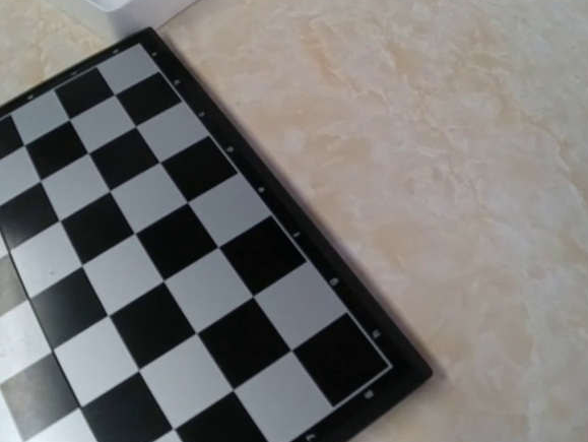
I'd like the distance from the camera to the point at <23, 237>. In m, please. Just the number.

0.259

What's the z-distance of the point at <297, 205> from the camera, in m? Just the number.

0.267

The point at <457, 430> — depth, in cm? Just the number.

22.9

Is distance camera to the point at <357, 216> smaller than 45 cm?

yes

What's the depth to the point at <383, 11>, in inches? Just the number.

14.2

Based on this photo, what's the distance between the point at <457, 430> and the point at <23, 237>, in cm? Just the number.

24.1

